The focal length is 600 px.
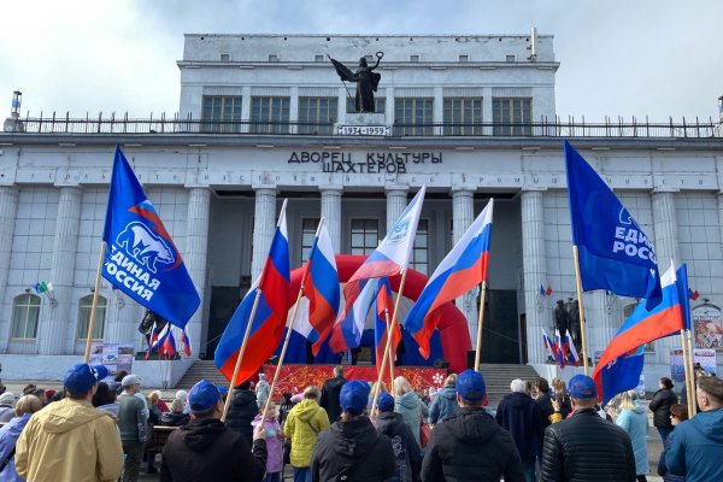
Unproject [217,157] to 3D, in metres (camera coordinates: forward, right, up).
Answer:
(33.09, -7.91, 4.60)

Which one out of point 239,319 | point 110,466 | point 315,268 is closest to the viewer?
point 110,466

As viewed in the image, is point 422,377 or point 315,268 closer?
point 315,268

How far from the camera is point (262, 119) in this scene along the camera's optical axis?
37.1 meters

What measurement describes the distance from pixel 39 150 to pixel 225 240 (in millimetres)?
11216

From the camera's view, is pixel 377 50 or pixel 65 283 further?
pixel 377 50

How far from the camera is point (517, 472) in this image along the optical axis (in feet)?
14.1

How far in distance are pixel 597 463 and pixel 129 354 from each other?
22139 mm

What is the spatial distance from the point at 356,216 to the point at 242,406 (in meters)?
29.1

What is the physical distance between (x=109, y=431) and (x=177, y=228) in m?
30.0

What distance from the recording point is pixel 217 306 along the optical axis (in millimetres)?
35062

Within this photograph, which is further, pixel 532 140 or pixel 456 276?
pixel 532 140

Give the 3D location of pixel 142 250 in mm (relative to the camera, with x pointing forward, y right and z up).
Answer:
(9094, -3302, -136)

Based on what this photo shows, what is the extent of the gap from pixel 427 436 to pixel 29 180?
103 feet

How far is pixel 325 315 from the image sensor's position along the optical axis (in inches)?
436

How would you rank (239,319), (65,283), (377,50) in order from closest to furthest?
(239,319), (65,283), (377,50)

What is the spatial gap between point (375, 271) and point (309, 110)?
2841 cm

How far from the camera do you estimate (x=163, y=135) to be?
107 feet

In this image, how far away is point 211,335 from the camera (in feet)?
114

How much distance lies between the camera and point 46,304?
31562mm

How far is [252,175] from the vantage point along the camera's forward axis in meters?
33.0

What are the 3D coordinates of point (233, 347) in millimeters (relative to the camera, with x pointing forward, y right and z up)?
(8727, -1859, -1545)

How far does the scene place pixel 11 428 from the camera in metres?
5.43
